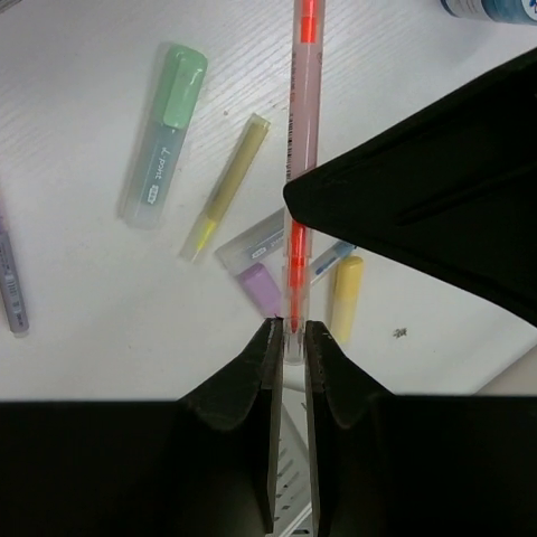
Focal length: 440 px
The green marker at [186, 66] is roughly 23mm across.
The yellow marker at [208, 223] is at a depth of 321mm.
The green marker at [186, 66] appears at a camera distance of 255mm.
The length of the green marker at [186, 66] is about 118mm.
